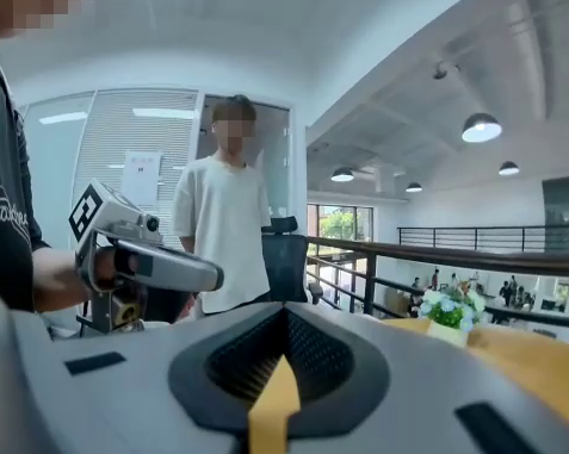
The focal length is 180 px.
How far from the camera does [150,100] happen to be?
97.6 cm

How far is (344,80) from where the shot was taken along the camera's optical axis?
96.2 cm

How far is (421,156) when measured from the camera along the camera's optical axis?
154.13 inches

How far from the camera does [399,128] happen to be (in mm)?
2954

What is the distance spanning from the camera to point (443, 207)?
391.9cm

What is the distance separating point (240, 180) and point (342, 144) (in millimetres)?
3836

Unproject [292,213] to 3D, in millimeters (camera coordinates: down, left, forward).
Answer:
(-111, -71, 1517)

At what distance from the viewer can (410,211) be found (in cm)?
484.3

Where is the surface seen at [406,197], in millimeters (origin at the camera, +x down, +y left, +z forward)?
(-873, -3729, 4848)

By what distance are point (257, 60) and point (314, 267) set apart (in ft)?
14.465

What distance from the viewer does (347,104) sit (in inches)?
41.18

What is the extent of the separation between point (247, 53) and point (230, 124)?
133.8 cm

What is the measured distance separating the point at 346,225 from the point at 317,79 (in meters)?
4.051

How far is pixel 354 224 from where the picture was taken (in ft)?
16.334

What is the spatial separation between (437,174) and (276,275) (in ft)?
17.502

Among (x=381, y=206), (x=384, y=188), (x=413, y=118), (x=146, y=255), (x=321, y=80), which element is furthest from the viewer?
(x=381, y=206)

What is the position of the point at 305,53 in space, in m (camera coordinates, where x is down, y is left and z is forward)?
(-1.848, -0.230, 1.424)

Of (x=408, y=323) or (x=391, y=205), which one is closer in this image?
(x=408, y=323)

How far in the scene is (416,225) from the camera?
4669 millimetres

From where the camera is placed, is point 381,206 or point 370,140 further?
point 381,206

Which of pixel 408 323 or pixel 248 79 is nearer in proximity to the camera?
pixel 408 323

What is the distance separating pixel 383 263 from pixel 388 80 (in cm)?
497.1

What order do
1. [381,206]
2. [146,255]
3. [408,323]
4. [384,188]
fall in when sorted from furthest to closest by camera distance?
1. [381,206]
2. [384,188]
3. [408,323]
4. [146,255]
